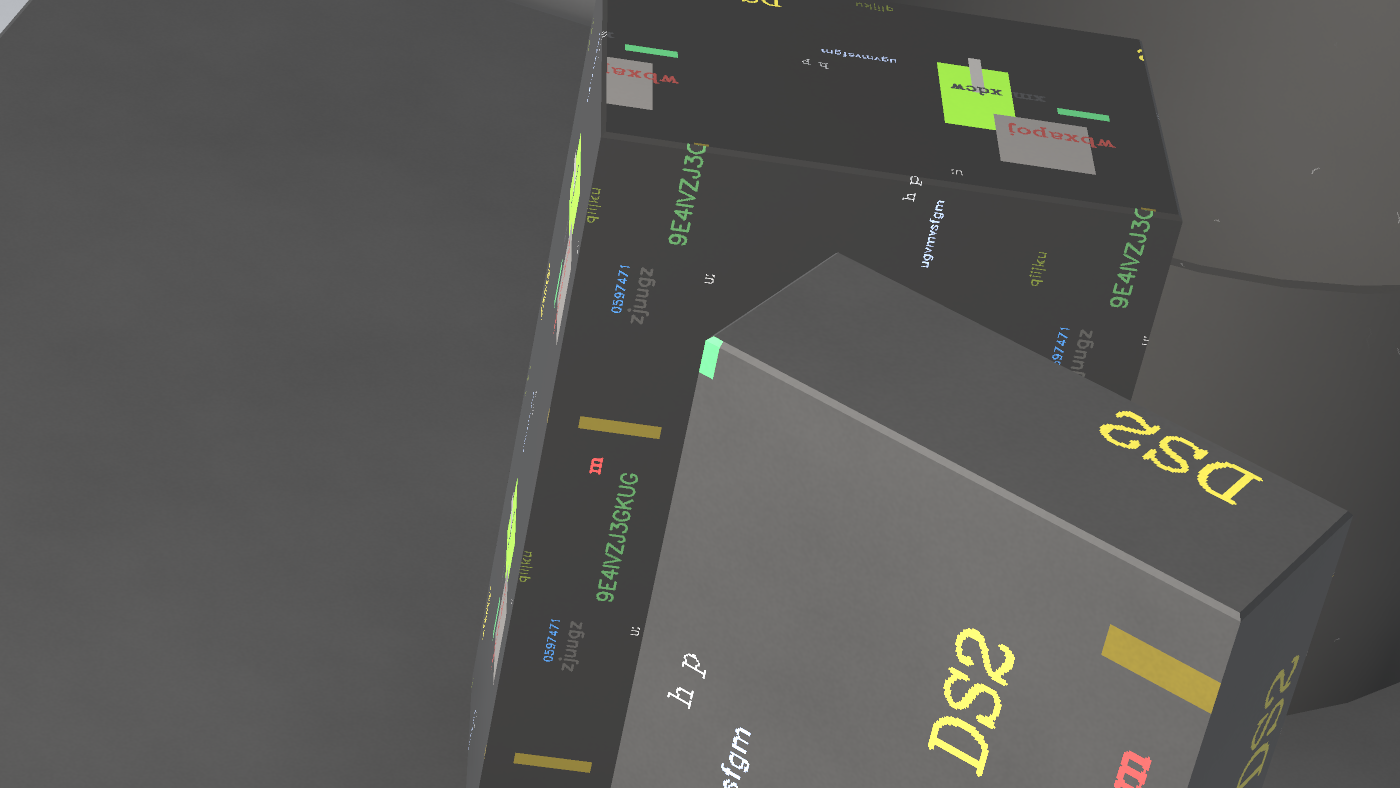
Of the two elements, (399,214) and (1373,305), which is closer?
(1373,305)

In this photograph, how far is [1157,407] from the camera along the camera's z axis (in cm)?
79.5

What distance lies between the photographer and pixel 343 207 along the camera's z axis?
957 mm

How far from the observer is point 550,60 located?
1.037 meters

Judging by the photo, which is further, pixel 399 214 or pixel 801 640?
pixel 399 214

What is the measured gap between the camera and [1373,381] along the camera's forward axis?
79.6 cm

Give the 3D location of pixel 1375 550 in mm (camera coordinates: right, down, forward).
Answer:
(146, 34, 830)

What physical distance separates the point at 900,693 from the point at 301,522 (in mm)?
283

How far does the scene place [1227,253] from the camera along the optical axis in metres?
0.990

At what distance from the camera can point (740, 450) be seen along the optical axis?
590mm

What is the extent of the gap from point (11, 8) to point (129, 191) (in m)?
1.235

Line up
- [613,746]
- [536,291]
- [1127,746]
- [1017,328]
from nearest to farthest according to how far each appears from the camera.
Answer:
[1127,746], [1017,328], [613,746], [536,291]

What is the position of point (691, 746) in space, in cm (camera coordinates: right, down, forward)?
(-0.1, 5.7, 62.0)

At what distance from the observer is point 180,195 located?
948 millimetres

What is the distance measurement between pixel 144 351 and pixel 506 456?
8.8cm

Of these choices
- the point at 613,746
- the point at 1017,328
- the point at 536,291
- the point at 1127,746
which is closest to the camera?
the point at 1127,746

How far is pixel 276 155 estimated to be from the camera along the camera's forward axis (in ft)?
3.189

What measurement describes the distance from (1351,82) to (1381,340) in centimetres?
17.8

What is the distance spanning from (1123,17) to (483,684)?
288 mm

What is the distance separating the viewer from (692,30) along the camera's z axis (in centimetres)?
69.8

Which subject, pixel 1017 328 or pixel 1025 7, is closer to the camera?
pixel 1017 328

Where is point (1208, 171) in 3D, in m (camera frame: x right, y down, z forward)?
(0.130, -0.057, 0.982)

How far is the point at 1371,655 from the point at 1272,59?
17.8 cm
